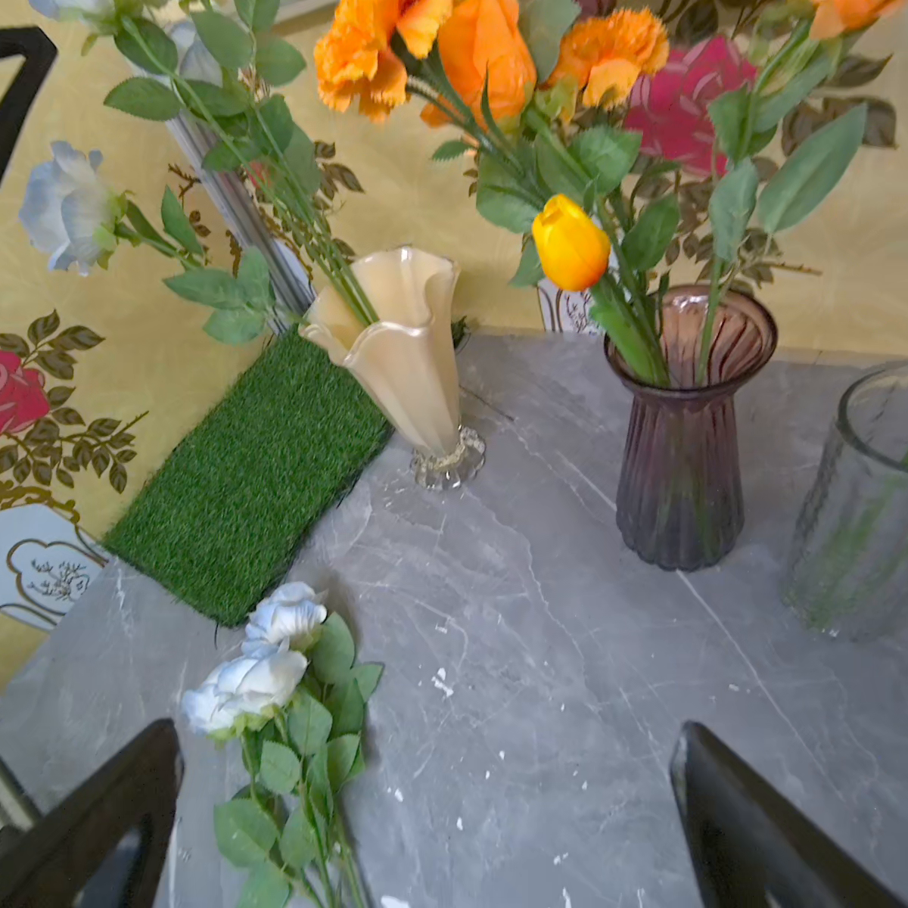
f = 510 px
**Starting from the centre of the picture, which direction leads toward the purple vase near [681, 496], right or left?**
right

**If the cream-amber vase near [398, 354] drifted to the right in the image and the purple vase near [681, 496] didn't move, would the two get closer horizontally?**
yes

